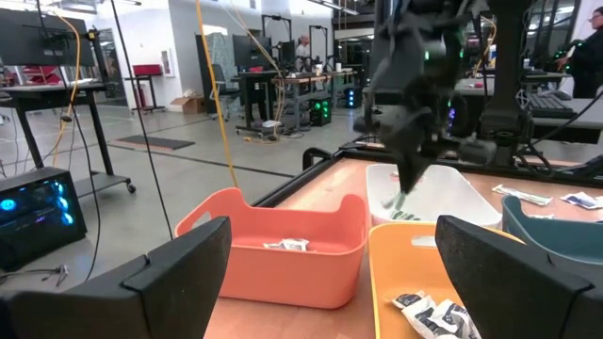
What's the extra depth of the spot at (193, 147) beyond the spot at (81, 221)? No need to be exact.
~1.5 m.
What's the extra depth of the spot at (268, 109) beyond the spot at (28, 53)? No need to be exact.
~2.1 m.
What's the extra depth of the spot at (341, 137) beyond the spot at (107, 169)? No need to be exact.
~1.0 m.
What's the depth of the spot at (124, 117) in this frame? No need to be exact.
~4.8 m.
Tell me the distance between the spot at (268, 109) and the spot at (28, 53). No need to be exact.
~2.4 m.
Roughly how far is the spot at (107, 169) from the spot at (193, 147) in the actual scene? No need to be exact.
~1.0 m.
